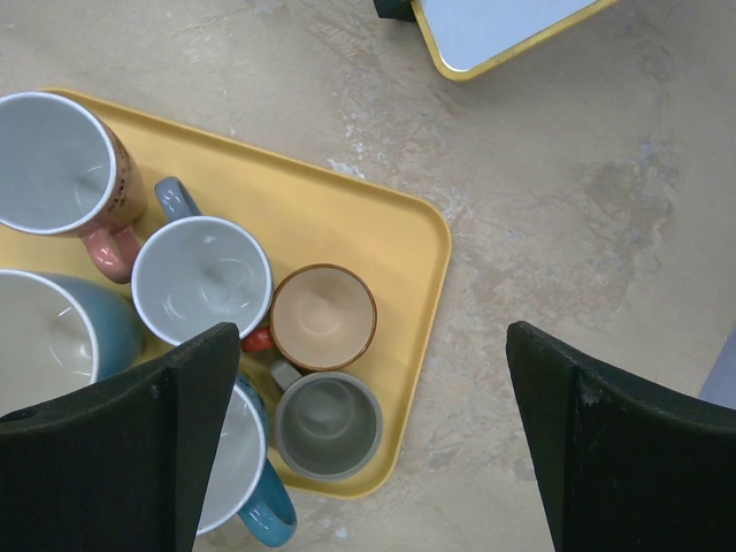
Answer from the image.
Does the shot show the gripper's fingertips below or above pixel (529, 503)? The gripper's fingertips appear above pixel (529, 503) in the shot.
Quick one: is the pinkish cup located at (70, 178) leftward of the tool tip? yes
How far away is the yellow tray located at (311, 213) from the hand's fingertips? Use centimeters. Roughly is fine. Looks like 19 cm.
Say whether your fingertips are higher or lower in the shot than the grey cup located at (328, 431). The fingertips are higher in the shot.
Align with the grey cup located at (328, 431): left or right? I'm going with left.
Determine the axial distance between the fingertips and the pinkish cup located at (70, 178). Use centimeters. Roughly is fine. Looks like 14 cm.
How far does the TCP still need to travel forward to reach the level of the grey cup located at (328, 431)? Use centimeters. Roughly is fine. Still 4 cm.
